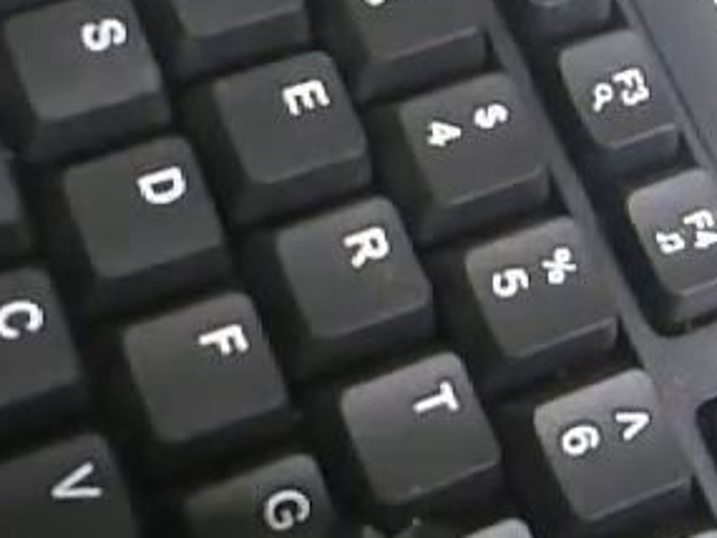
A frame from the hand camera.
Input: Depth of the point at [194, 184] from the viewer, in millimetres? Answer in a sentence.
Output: From the lens, the point at [194, 184] is about 135 mm away.
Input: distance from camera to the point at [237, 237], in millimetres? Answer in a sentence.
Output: Looking through the camera, the point at [237, 237] is about 136 mm away.
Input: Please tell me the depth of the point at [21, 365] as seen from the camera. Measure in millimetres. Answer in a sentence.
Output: The point at [21, 365] is at a depth of 126 mm.
